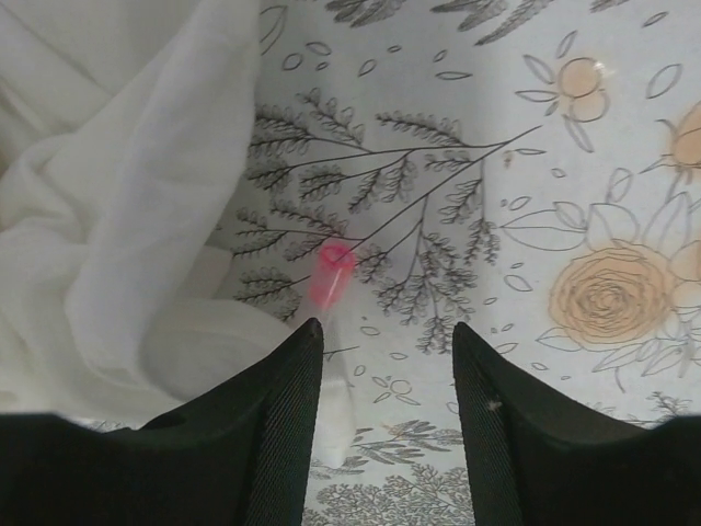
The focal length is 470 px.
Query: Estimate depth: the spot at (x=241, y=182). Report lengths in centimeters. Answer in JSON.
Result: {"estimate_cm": 15.7}
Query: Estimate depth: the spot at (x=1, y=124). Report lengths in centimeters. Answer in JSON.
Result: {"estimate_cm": 13.7}
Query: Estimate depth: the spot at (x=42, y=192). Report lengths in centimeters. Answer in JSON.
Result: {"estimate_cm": 13.4}
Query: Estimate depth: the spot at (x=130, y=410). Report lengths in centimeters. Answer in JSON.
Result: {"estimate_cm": 12.4}
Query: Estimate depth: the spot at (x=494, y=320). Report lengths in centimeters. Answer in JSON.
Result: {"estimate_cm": 16.2}
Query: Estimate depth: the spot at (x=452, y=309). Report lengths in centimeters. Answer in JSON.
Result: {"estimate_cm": 16.3}
